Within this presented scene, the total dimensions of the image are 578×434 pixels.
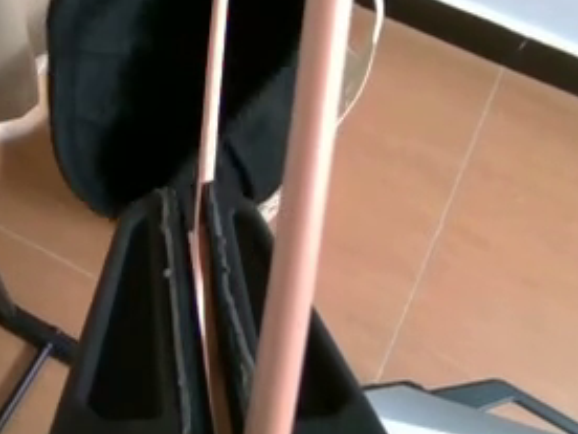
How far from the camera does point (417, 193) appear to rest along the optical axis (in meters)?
1.355

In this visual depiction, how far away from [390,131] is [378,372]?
19.09 inches

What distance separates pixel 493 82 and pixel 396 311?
559 millimetres

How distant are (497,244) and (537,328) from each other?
6.35 inches

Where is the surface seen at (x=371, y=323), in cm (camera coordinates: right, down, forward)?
(13.8, 18.3, 122.1)

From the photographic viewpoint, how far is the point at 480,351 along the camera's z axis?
1.238m

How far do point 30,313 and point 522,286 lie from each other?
85.9 centimetres

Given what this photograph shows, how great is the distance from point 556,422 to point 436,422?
0.549 feet

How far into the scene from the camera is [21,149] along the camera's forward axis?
1.230 meters

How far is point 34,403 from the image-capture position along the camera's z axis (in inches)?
40.15

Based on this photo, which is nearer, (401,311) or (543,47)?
(401,311)

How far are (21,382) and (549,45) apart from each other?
1.177 meters

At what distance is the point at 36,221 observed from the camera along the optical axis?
117.1cm

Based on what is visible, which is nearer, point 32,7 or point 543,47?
point 32,7

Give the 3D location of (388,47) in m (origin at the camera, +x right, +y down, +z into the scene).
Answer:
(0.200, -0.355, 1.513)

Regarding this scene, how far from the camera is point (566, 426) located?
0.961 m

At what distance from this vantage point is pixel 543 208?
1.390 meters

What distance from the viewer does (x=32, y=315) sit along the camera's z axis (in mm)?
1067

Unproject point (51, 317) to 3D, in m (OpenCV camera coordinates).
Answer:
(-0.395, 0.168, 1.097)

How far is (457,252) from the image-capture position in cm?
131.4
